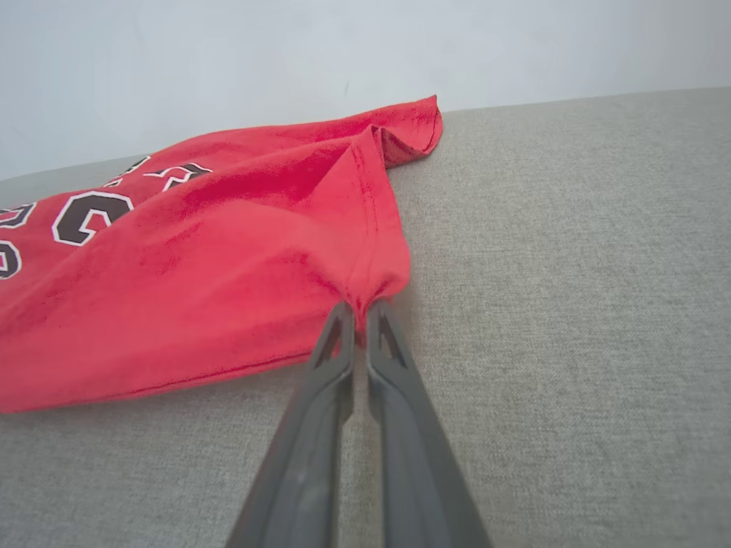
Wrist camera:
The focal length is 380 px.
depth of pixel x=288, y=65:
53.5 cm
camera-to-pixel x=68, y=76 distance:
58.3 cm
line length pixel x=347, y=208 to pixel x=186, y=374:
11.9 cm
pixel x=665, y=109 camera depth:
29.3 cm
